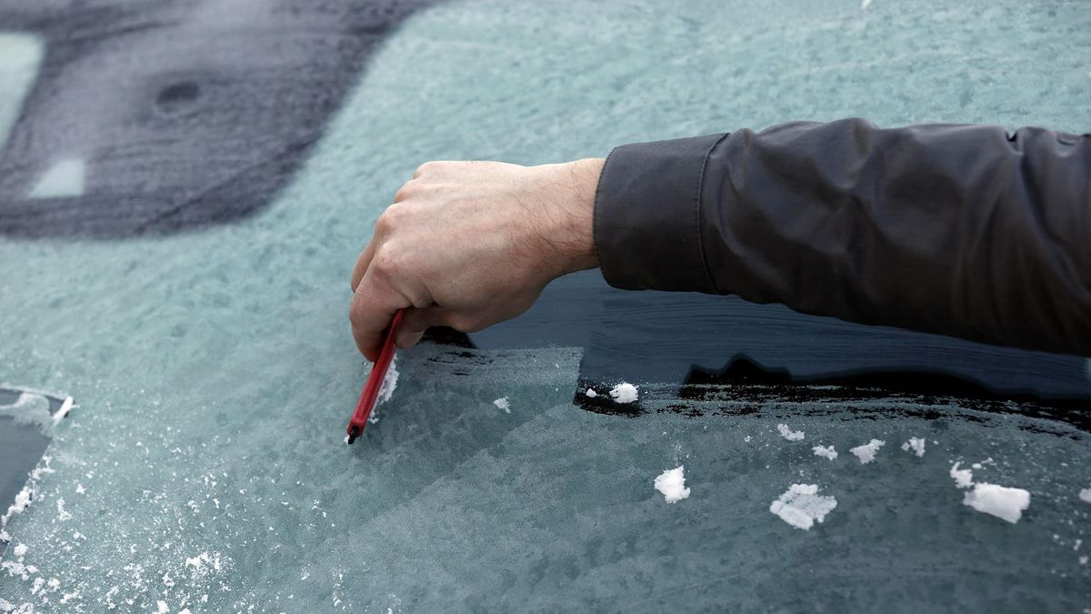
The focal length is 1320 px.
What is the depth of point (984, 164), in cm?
69.9
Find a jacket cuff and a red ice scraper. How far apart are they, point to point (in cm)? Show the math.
Jacket cuff: at (653, 216), depth ≈ 76.7 cm
Red ice scraper: at (375, 381), depth ≈ 85.6 cm
Gap in the image plane ≈ 20.0 cm
Depth gap = 85.6 − 76.7 = 8.9 cm
Straight-line distance = √(gap in the image plane² + depth gap²) = √(20.0² + 8.9²) = 21.9 cm
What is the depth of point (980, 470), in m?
0.751
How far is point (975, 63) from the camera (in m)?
0.983
